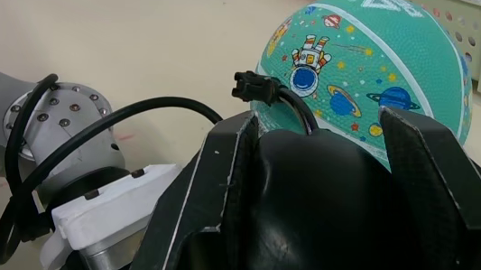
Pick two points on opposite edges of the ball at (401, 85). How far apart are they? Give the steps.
Real size: about 14.9 cm
Edges: (289, 17), (469, 127)
Size in the image = sqrt((469 - 289)^2 + (127 - 17)^2) = 211 px
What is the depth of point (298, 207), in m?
0.069
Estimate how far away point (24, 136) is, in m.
0.194
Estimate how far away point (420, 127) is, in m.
0.075
